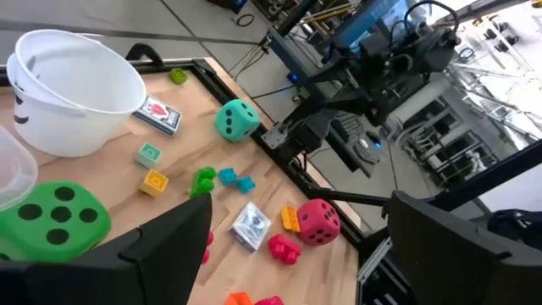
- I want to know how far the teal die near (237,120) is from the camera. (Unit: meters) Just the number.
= 0.668
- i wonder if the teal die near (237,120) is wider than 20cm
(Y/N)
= N
